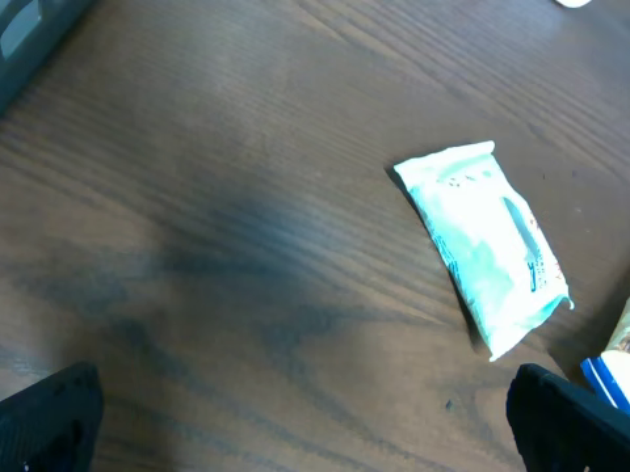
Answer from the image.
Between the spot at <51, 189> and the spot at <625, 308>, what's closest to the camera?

Looks like the spot at <51, 189>.

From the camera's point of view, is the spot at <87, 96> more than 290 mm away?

No

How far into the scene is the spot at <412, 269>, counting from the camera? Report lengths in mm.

Its depth is about 250 mm.

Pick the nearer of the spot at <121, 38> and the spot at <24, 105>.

The spot at <24, 105> is nearer.

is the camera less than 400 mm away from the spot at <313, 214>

Yes

